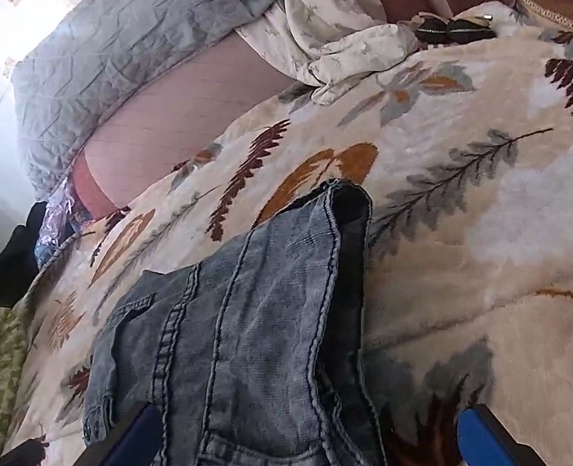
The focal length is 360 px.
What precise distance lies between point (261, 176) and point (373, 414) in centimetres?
32.7

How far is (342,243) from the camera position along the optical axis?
193mm

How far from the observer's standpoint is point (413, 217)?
0.817 feet

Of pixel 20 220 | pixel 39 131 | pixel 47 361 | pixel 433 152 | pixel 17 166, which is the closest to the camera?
pixel 433 152

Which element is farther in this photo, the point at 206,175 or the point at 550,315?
the point at 206,175

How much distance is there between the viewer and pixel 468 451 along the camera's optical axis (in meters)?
0.085

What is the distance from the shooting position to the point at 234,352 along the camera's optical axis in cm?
17.2

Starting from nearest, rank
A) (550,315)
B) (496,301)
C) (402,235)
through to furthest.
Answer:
(550,315)
(496,301)
(402,235)

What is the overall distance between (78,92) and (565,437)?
0.803m

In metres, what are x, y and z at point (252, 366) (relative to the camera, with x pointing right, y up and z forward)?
(-0.017, -0.063, 0.161)

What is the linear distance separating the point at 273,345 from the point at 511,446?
0.381 ft

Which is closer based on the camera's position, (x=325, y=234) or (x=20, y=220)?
(x=325, y=234)

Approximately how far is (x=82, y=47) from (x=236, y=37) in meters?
0.332

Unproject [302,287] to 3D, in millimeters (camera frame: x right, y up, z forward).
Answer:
(8, -27, 174)

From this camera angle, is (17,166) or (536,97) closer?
(536,97)

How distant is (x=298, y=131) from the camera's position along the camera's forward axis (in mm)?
464

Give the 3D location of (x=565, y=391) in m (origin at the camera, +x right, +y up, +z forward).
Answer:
(0.127, -0.065, 0.113)

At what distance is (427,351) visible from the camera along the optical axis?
0.173 meters

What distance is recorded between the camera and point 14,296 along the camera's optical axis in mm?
716

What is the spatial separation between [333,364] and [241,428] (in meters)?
0.054

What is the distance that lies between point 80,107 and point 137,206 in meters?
0.246

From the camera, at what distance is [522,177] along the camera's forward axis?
0.704 feet

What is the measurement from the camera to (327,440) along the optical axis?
0.406 feet
